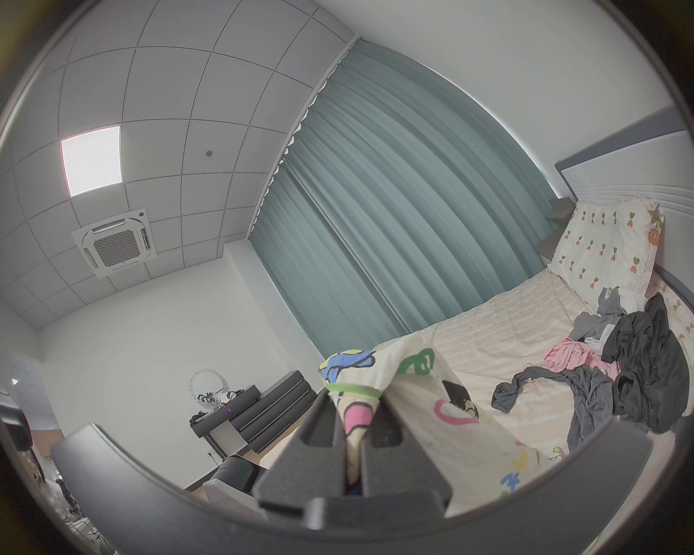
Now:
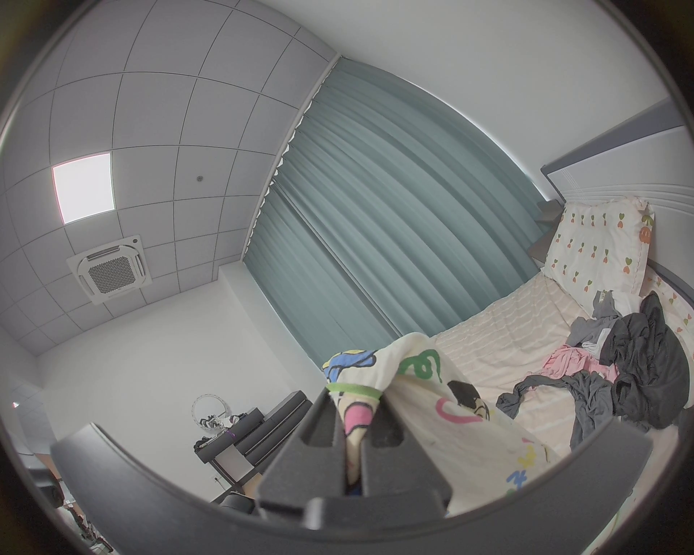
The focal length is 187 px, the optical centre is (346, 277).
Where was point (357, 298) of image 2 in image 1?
[360, 282]
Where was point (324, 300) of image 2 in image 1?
[327, 282]
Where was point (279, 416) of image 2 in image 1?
[276, 394]
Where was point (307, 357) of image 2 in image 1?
[307, 338]
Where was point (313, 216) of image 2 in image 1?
[322, 196]
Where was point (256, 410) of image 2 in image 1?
[253, 387]
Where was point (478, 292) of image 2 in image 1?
[482, 284]
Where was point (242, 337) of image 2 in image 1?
[244, 314]
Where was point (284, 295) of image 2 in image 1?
[288, 275]
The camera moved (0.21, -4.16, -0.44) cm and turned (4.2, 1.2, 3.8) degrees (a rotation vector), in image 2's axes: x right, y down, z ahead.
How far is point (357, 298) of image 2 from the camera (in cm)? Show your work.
Match in image 1: (360, 282)
Lens distortion: small
Corrected for the turn = (360, 282) rotated by (-4.2, -1.2, -3.8) degrees = (357, 295)
Disparity in y = 295 − 298 = -3 px, too small to triangulate
Depth ≈ 198.5 cm
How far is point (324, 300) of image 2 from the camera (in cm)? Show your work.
Match in image 1: (327, 282)
Lens distortion: small
Corrected for the turn = (327, 282) rotated by (-4.2, -1.2, -3.8) degrees = (324, 297)
Disparity in y = 297 − 300 = -3 px, too small to triangulate
Depth ≈ 227.2 cm
